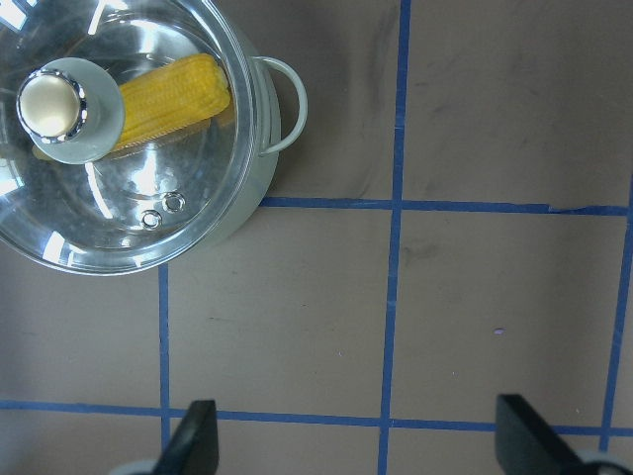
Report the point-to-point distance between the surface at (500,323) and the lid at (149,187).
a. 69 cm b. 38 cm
b
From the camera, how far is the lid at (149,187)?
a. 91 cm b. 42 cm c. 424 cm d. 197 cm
b
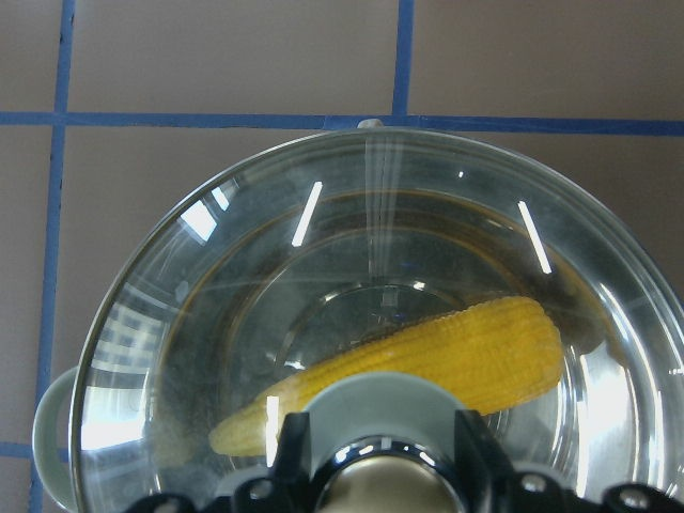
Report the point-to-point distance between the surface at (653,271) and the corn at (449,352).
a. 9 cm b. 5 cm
a
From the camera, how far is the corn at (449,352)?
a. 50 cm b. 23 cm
b
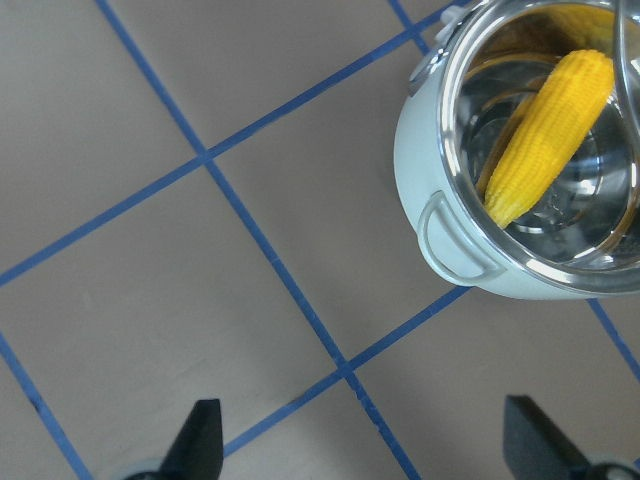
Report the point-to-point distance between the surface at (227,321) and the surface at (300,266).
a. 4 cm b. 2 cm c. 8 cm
c
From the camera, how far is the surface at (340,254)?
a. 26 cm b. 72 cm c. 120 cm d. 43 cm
d
